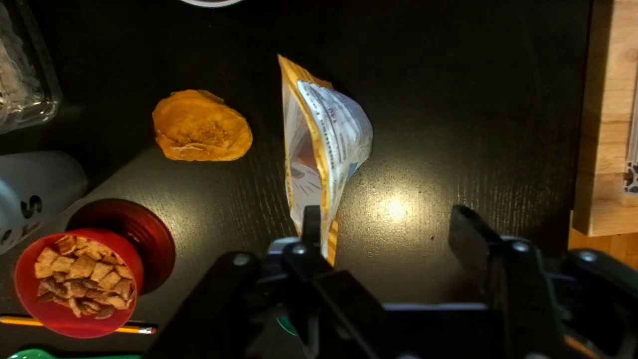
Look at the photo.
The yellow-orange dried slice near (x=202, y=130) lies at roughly 0.376 meters from the camera.
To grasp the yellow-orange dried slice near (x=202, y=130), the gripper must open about 0.096 meters.
